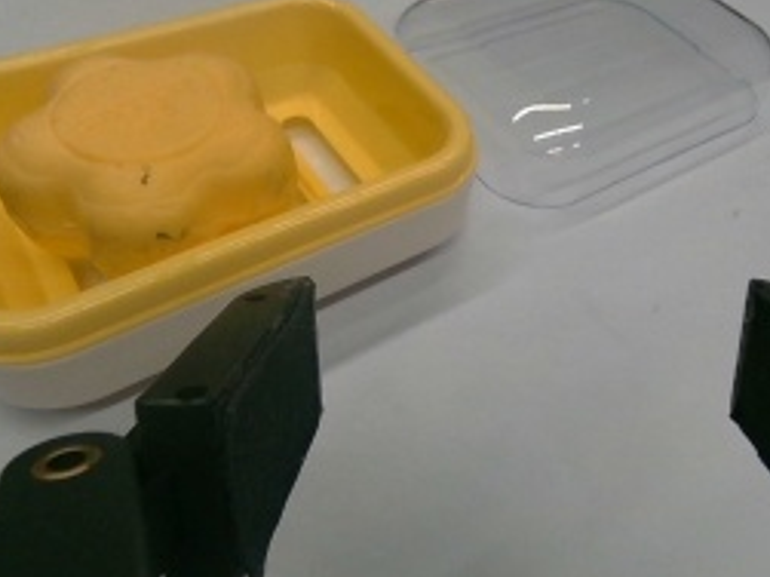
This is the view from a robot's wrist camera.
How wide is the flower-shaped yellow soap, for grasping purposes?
6.0 centimetres

